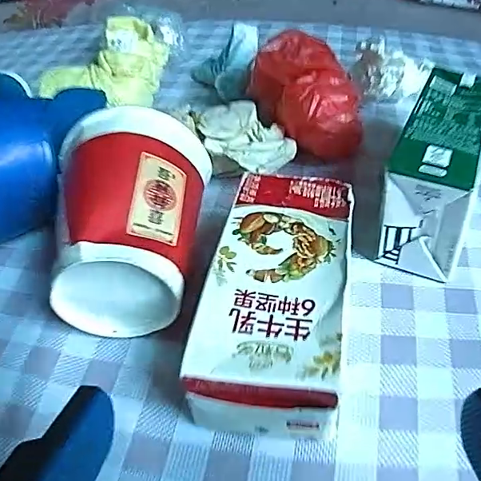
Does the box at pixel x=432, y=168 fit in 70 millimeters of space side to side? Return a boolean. true
